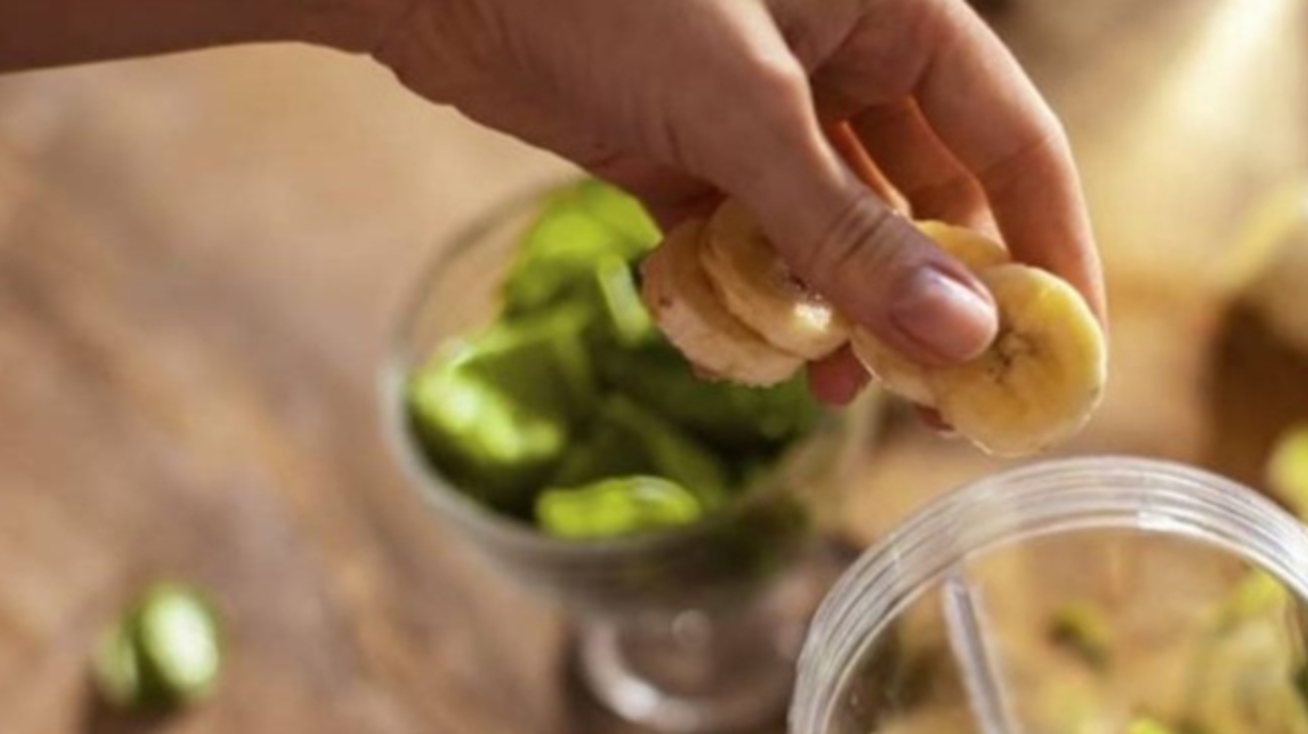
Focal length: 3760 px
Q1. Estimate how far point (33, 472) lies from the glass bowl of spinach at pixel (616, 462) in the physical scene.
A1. Straight line: 0.188 m.

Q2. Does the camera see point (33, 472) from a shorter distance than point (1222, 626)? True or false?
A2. False.

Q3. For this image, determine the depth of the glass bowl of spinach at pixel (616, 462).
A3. Close to 0.798 m.

